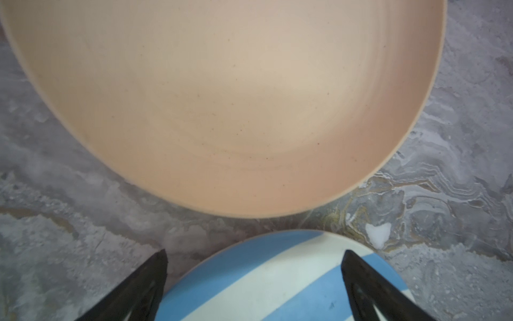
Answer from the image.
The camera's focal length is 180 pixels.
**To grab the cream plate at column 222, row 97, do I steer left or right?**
Going by the photo, left.

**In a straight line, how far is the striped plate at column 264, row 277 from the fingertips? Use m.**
About 0.020 meters from the striped plate at column 264, row 277.

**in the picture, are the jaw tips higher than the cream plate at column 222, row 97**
No.

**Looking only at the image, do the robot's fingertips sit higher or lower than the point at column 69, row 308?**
The robot's fingertips are higher in the image.

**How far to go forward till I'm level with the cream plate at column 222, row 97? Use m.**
Around 0.045 meters forward.

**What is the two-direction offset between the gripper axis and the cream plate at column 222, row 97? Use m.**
Shift 0.017 meters left and 0.070 meters up.

